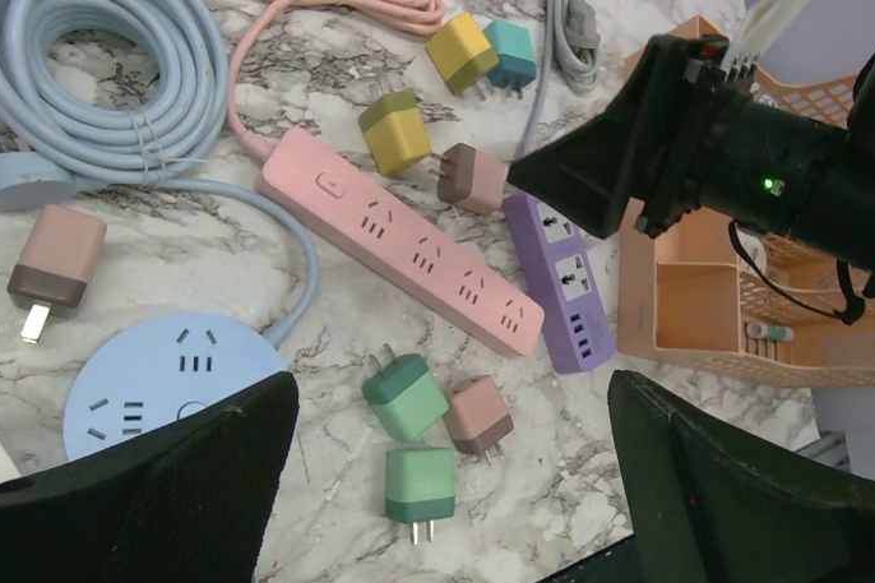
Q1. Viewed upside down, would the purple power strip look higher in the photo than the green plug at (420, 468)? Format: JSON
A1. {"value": "no"}

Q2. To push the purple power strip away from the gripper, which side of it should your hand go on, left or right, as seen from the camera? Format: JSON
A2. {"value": "left"}

